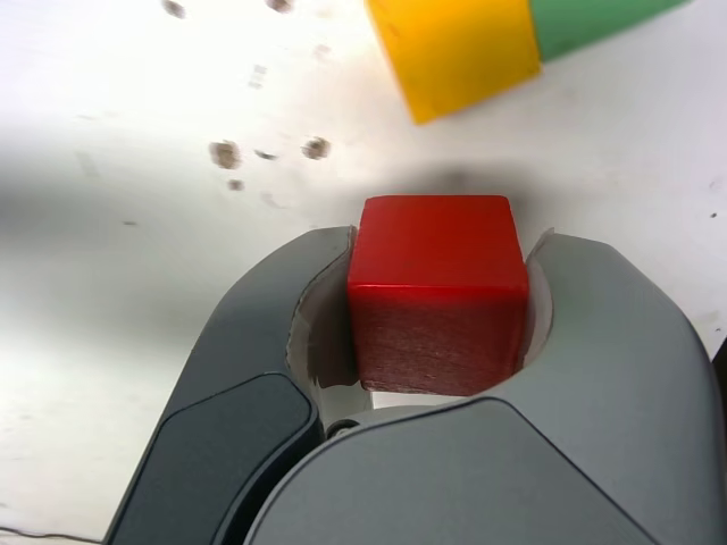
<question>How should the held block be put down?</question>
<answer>Lower it until it rests flat on the surface, then open the jaws slowly.</answer>
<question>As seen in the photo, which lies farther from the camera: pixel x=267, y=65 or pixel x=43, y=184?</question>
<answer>pixel x=43, y=184</answer>
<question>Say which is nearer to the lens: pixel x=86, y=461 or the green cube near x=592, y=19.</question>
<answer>green cube near x=592, y=19</answer>
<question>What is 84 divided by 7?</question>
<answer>It's 12.</answer>
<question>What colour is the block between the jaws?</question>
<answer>The block between the jaws is red.</answer>
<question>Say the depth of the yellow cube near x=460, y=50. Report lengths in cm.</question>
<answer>12.5</answer>
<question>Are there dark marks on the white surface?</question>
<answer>Yes, there are several dark spots on it.</answer>
